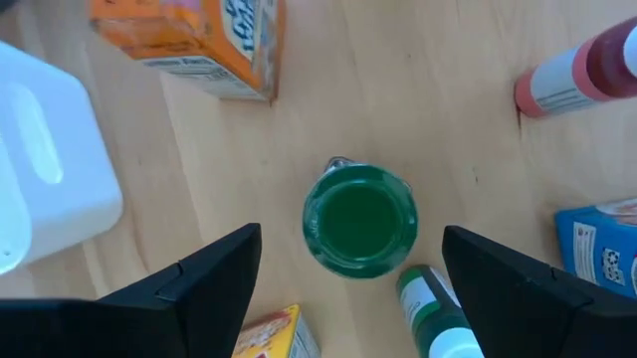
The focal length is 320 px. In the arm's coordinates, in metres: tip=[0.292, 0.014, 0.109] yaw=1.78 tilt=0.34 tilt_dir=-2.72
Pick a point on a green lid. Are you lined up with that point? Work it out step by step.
Green lid: pixel (359, 221)
Spot straight below the gripper: (350, 232)
Error right in the picture ≈ 0.004 m
Error up in the picture ≈ 0.004 m
Picture right, in the arm's axes = (cos(yaw), sin(yaw)) = (cos(1.78), sin(1.78)) = (-0.208, 0.978)
Picture up, in the arm's axes = (-sin(yaw), cos(yaw)) = (-0.978, -0.208)
Move = error right × picture right + error up × picture up = 0.004 × (-0.208, 0.978) + 0.004 × (-0.978, -0.208) = (-0.005, 0.003) m
Target = tip + move = (0.292, 0.014) + (-0.005, 0.003) = (0.287, 0.017) m
Distance to move = √((-0.005)² + 0.003²) = 0.006 m
Lined up (within 0.02 m)? 0.006 < 0.02, so yes
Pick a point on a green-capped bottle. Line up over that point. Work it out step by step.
Green-capped bottle: pixel (432, 313)
Spot straight below the gripper: (350, 232)
Error right in the picture ≈ 0.042 m
Error up in the picture ≈ -0.049 m
Picture right, in the arm's axes = (cos(yaw), sin(yaw)) = (cos(1.78), sin(1.78)) = (-0.208, 0.978)
Picture up, in the arm's axes = (-sin(yaw), cos(yaw)) = (-0.978, -0.208)
Move = error right × picture right + error up × picture up = 0.042 × (-0.208, 0.978) + (-0.049) × (-0.978, -0.208) = (0.039, 0.051) m
Target = tip + move = (0.292, 0.014) + (0.039, 0.051) = (0.331, 0.065) m
Distance to move = √(0.039² + 0.051²) = 0.064 m
Lined up before moving (within 0.02 m)? 0.064 ≥ 0.02, so no
